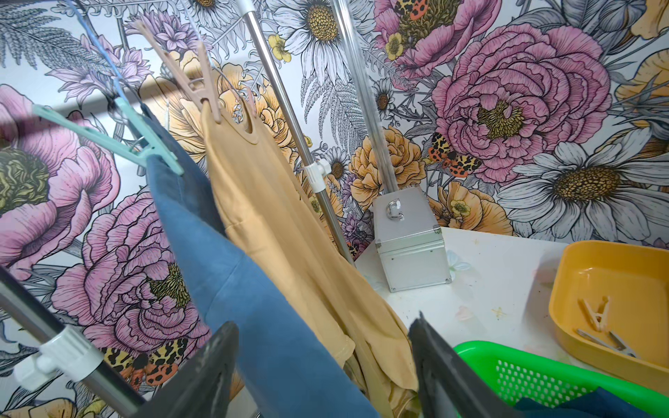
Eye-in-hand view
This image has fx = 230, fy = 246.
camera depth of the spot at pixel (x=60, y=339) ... 23.3 centimeters
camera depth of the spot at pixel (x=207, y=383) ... 7.2 centimeters
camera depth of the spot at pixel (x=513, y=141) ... 59.2 centimeters
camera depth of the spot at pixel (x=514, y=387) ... 35.3 centimeters
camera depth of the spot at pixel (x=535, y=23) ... 47.2 centimeters
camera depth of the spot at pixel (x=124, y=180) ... 43.4 centimeters
